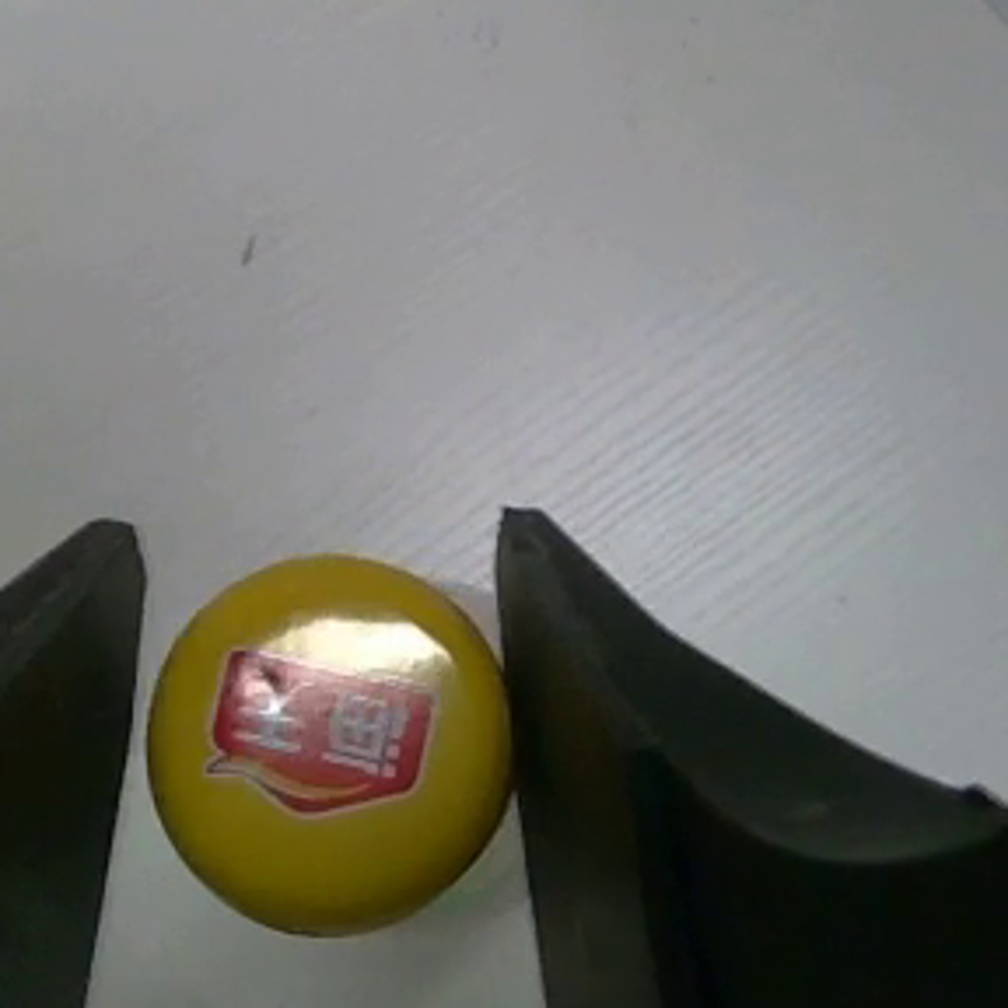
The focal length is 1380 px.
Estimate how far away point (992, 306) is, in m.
0.317
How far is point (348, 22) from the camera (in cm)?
35.6
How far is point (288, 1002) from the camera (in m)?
0.290
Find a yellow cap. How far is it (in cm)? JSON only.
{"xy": [330, 726], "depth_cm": 11.8}
